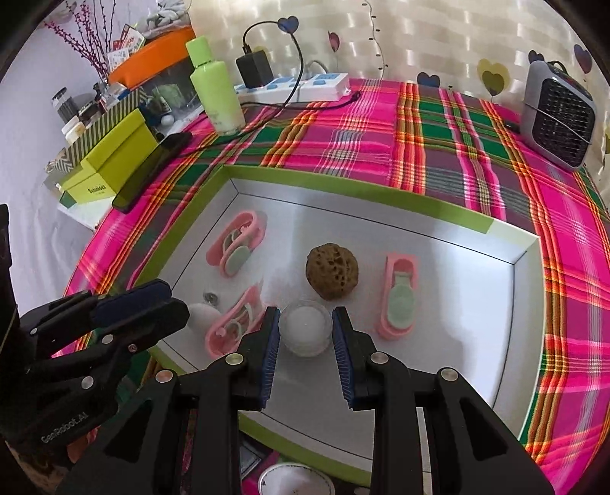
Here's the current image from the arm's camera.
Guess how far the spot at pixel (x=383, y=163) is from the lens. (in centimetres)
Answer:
18.9 centimetres.
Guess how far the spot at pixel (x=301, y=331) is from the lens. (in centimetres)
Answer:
11.2 centimetres.
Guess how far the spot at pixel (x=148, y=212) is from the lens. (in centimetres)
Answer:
23.8 centimetres.
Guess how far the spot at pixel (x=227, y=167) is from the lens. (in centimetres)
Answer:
17.8 centimetres.
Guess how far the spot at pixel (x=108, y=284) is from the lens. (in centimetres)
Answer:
19.4 centimetres.
